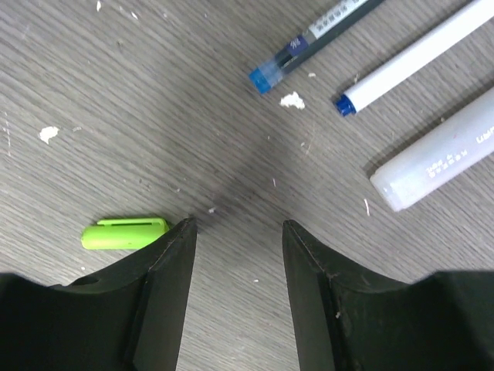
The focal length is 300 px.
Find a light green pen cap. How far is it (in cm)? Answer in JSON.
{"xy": [110, 233], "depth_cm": 14.2}
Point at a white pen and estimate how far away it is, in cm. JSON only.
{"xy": [424, 50], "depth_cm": 11.4}
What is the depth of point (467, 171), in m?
0.144
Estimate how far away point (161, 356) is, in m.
0.088
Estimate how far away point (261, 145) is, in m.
0.136
